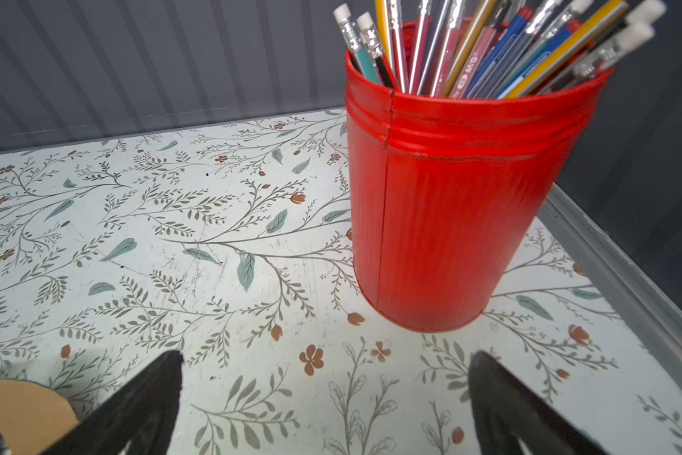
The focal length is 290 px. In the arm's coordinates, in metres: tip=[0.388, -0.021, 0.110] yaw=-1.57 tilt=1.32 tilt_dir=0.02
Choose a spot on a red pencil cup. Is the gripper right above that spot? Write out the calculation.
Red pencil cup: pixel (456, 166)
Spot straight below the gripper: (334, 444)
Gap right in the picture ~ 0.054 m
Gap up in the picture ~ 0.054 m
Picture right, in the arm's axes = (cos(yaw), sin(yaw)) = (cos(-1.57), sin(-1.57)) = (0.001, -1.000)
Picture up, in the arm's axes = (-sin(yaw), cos(yaw)) = (1.000, 0.001)
Move = gap right * picture right + gap up * picture up = 0.054 * (0.001, -1.000) + 0.054 * (1.000, 0.001) = (0.054, -0.054) m
Target = tip + move = (0.388, -0.021) + (0.054, -0.054) = (0.442, -0.075) m
Distance to move = sqrt(0.054**2 + (-0.054)**2) = 0.076 m
Lined up (within 0.02 m)? 0.076 >= 0.02, so no
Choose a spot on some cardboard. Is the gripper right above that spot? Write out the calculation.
Cardboard: pixel (32, 415)
Spot straight below the gripper: (334, 444)
Gap right in the picture ~ -0.179 m
Gap up in the picture ~ 0.015 m
Picture right, in the arm's axes = (cos(yaw), sin(yaw)) = (cos(-1.57), sin(-1.57)) = (0.001, -1.000)
Picture up, in the arm's axes = (-sin(yaw), cos(yaw)) = (1.000, 0.001)
Move = gap right * picture right + gap up * picture up = -0.179 * (0.001, -1.000) + 0.015 * (1.000, 0.001) = (0.015, 0.179) m
Target = tip + move = (0.388, -0.021) + (0.015, 0.179) = (0.403, 0.158) m
Distance to move = sqrt(0.015**2 + 0.179**2) = 0.180 m
Lined up (within 0.02 m)? 0.180 >= 0.02, so no
